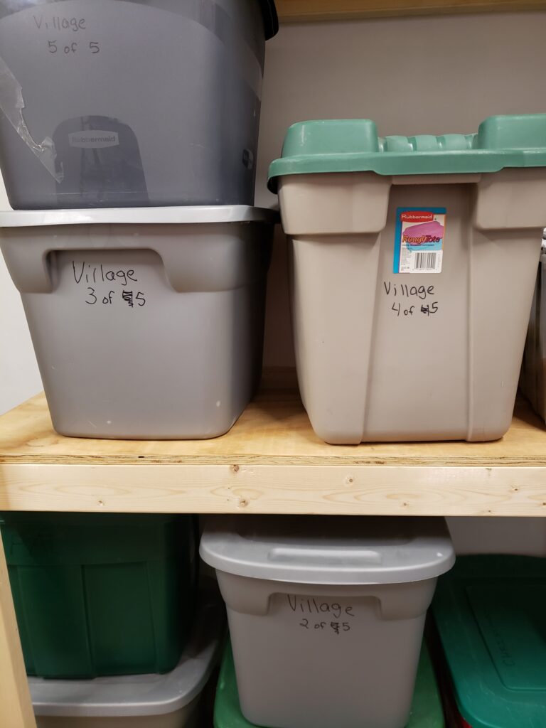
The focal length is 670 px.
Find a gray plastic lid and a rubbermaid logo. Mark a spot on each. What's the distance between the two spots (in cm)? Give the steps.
Gray plastic lid: pixel (329, 548), depth ≈ 111.5 cm
Rubbermaid logo: pixel (93, 139), depth ≈ 101.6 cm
Difference in the image plane ≈ 74.5 cm
Depth difference = 111.5 - 101.6 = 9.9 cm
Total distance = √(difference in the image plane² + depth difference²) = √(74.5² + 9.9²) = 75.2 cm
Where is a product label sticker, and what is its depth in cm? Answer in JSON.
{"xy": [419, 239], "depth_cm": 99.2}
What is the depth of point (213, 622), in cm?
148.7
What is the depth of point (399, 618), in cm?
112.2
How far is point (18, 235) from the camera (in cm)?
104.5
